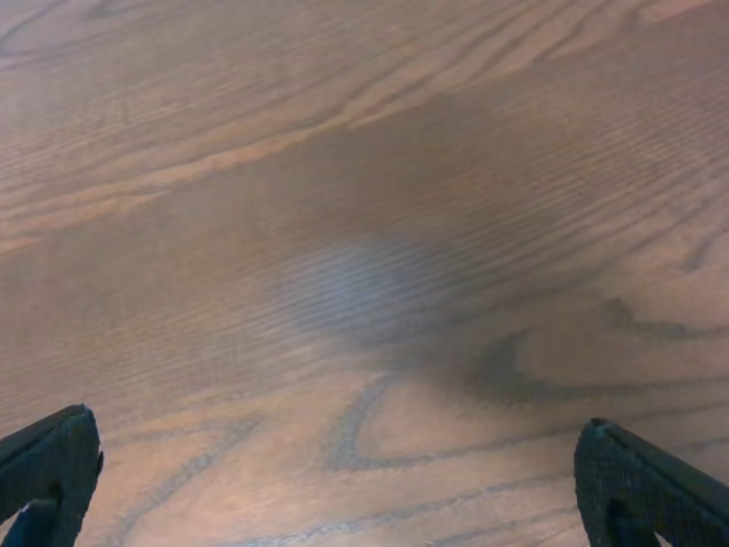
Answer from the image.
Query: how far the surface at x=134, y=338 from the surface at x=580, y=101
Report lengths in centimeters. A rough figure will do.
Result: 34 centimeters
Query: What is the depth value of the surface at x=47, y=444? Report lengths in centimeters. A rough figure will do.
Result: 8 centimeters
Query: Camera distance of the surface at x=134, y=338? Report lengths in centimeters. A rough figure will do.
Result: 31 centimeters
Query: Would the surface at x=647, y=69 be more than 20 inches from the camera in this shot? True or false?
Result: False
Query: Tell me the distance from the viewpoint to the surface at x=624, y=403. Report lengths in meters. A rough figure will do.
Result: 0.27 meters
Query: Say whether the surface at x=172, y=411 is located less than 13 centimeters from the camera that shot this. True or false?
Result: False
